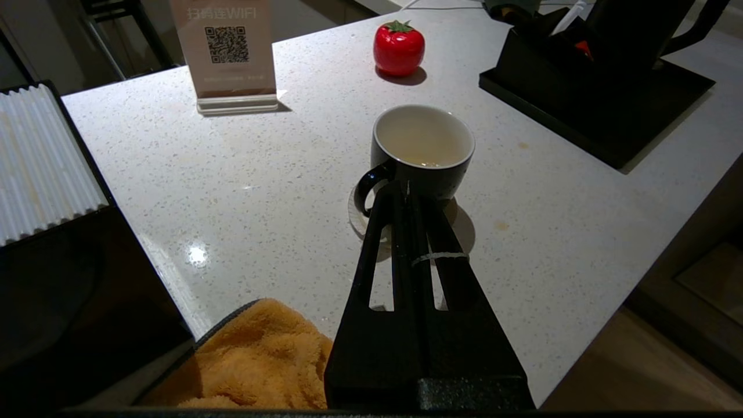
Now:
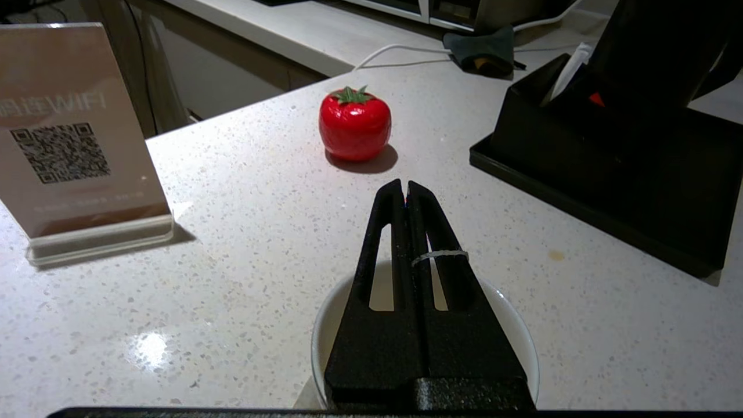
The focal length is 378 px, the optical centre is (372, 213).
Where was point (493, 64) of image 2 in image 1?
[516, 13]
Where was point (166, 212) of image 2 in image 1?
[273, 92]
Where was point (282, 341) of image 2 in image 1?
[346, 165]
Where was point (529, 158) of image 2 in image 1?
[519, 82]
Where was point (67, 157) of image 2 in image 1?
[228, 47]
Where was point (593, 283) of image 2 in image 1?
[542, 163]
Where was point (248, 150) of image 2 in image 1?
[321, 62]
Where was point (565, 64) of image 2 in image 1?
[563, 15]
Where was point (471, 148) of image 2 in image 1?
[480, 74]
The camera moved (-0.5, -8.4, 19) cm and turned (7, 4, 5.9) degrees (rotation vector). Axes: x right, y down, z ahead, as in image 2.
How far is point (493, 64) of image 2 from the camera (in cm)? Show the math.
Same point in image 1: (516, 13)
Lens distortion: small
Corrected for the turn = (516, 13) rotated by (-7, -4, -5.9) degrees = (462, 61)
Parallax in x = 462 - 493 = -31 px
Pixels from centre = 462 - 372 = 90 px
Depth = (focal length * move right - pixels from centre * move ahead) / parallax = (378 * (-0.5) - 90 * 19) / (-31) = (-189 - 1710) / (-31) = -1899 / (-31) = 61.3 cm
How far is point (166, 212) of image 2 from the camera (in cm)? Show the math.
Same point in image 1: (273, 92)
Lens distortion: small
Corrected for the turn = (273, 92) rotated by (-7, -4, -5.9) degrees = (238, 151)
Parallax in x = 238 - 166 = 72 px
Pixels from centre = 238 - 372 = -134 px
Depth = (focal length * move right - pixels from centre * move ahead) / parallax = (378 * (-0.5) - (-134) * 19) / 72 = (-189 - (-2546)) / 72 = 2357 / 72 = 32.7 cm
